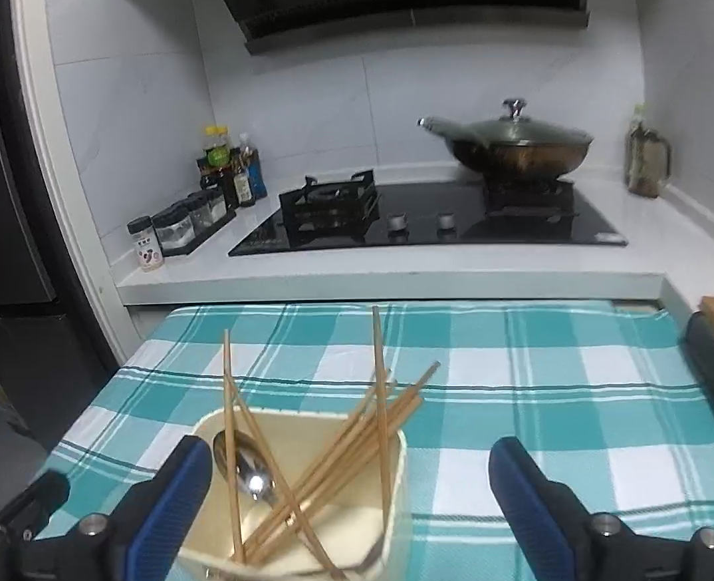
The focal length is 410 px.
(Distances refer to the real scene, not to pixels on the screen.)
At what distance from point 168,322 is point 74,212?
0.979 feet

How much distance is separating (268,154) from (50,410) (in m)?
1.128

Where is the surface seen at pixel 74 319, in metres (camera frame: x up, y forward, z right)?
(-0.050, 0.754, -0.628)

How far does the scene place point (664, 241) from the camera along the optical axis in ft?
1.983

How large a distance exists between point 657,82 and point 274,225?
40.98 inches

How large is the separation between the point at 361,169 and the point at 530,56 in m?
0.583

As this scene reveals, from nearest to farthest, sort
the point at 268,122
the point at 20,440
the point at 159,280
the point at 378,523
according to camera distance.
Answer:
the point at 378,523
the point at 159,280
the point at 268,122
the point at 20,440

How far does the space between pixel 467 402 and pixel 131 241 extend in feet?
2.546

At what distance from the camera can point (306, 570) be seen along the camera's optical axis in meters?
0.281

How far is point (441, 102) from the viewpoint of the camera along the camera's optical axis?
1.002 m

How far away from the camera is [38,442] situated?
55.92 inches

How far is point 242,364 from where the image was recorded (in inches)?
21.97

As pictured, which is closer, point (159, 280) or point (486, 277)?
point (486, 277)

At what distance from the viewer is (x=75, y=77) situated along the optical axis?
607mm

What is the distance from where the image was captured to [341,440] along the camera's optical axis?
0.269 metres

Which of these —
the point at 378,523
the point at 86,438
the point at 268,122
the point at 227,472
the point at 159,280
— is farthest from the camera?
the point at 268,122

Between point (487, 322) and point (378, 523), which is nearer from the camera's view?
point (378, 523)

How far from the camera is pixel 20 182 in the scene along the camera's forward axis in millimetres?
597

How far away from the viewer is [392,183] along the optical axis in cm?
108.3

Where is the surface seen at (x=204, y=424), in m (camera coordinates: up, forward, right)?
(-0.102, 0.290, -0.119)

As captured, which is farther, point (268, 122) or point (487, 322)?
point (268, 122)

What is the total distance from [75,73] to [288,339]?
2.330 feet

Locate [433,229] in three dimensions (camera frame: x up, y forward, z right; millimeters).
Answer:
(113, 740, 140)
